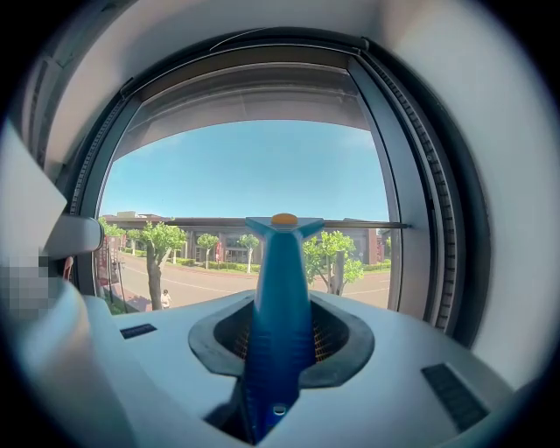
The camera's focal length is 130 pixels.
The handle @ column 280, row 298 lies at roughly 7.0 centimeters from the camera.
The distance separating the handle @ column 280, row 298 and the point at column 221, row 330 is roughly 3.6 centimeters.
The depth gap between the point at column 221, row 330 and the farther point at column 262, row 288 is 2.4 centimeters.
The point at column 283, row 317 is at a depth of 6.4 centimeters.
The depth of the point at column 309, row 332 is 6.2 centimeters.
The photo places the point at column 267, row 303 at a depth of 6.9 centimeters.
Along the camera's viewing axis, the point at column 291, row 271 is 8.2 centimeters out.
